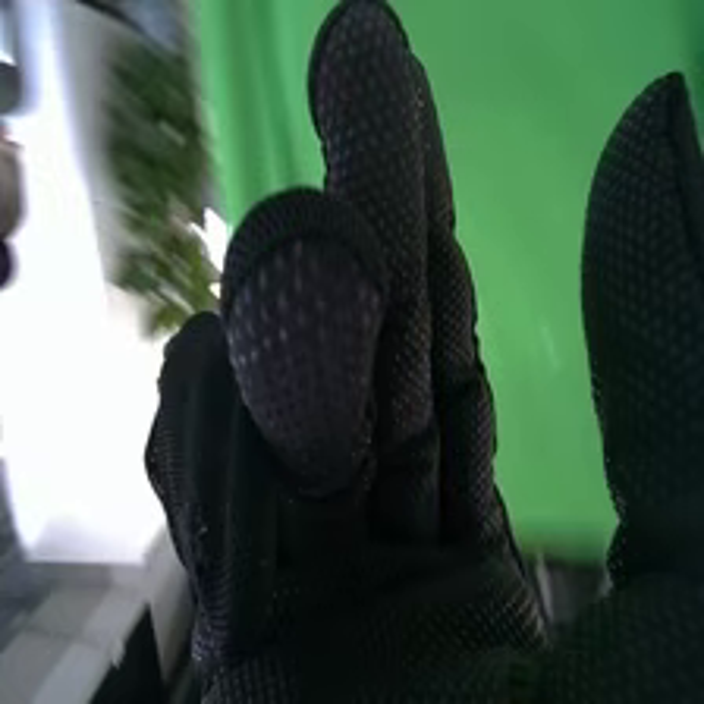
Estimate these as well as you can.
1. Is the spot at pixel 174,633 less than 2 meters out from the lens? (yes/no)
No
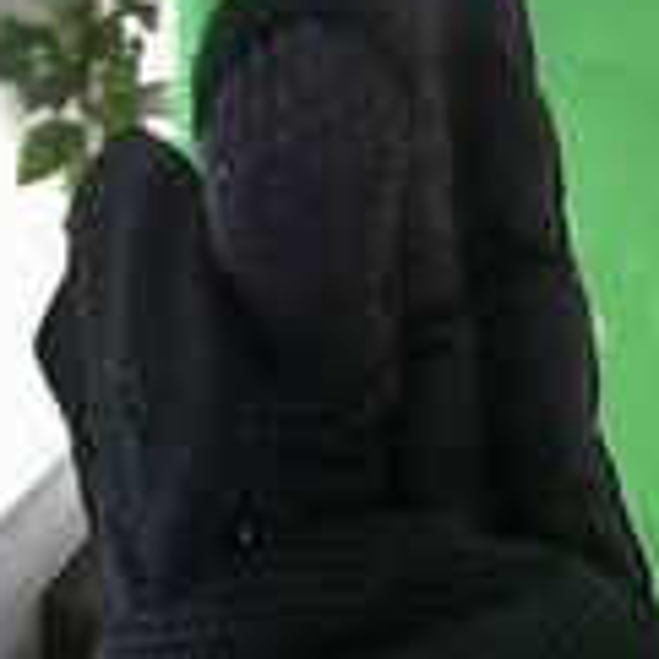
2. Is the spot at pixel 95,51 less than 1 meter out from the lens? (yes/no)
No
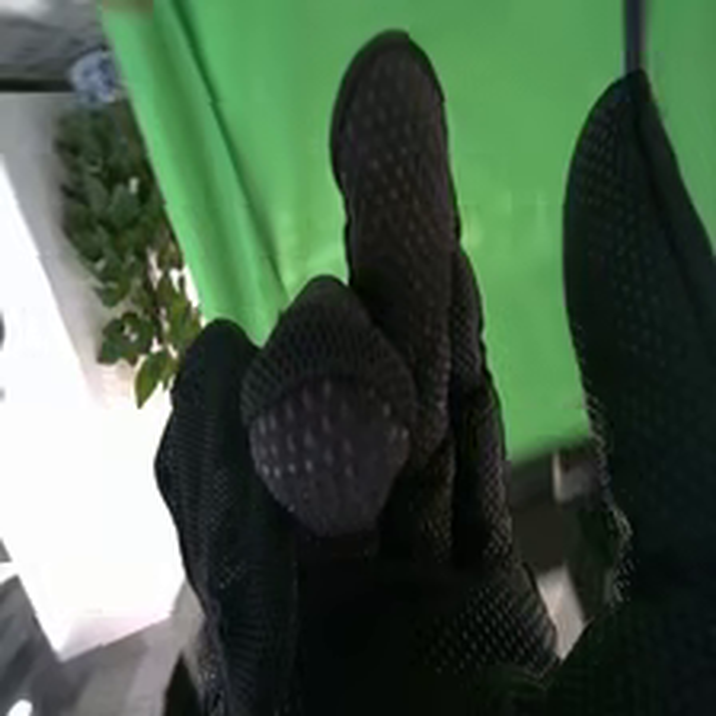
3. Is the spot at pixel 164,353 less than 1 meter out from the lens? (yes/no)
No
